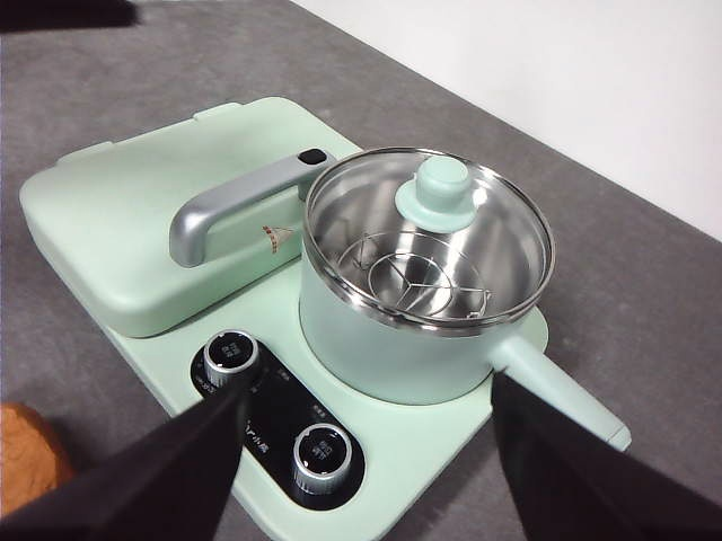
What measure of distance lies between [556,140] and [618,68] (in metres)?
0.12

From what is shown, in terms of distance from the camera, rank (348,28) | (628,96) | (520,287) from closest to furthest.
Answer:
(520,287), (628,96), (348,28)

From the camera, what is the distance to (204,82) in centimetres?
67.7

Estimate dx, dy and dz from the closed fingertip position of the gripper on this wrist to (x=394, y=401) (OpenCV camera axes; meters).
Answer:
(0.015, 0.057, 0.208)

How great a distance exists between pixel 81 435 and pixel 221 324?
11.8cm

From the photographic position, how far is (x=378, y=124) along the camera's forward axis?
669mm

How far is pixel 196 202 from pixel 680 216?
57.2 cm

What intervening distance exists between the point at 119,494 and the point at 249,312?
0.29 meters

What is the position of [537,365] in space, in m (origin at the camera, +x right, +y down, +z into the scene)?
(0.096, 0.055, 0.291)

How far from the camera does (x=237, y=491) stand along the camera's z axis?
28.6 cm

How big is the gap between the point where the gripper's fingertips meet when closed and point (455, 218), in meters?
0.19

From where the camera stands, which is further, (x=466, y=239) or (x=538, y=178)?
(x=538, y=178)

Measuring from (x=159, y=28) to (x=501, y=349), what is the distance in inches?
28.64

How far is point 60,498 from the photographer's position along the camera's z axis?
73 mm

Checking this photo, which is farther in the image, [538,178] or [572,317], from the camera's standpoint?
[538,178]

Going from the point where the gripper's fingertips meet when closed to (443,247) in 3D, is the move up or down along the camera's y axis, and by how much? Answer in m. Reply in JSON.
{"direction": "up", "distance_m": 0.046}

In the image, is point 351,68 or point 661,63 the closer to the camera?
point 661,63

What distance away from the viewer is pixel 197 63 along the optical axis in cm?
70.7

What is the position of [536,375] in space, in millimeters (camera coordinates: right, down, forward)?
(94, 61, 288)

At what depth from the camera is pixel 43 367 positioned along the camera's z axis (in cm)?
37.2

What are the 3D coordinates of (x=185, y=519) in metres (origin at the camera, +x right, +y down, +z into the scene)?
(-0.032, 0.044, 0.089)

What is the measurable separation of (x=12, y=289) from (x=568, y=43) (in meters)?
0.64

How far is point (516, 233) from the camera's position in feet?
1.14

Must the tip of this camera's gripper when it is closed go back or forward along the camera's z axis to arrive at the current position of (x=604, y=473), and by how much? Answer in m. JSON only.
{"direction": "back", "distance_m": 0.046}

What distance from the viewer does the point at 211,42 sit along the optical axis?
75.6 centimetres

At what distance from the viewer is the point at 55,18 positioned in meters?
0.28

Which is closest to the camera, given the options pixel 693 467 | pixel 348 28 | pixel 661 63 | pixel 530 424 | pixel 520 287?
pixel 530 424
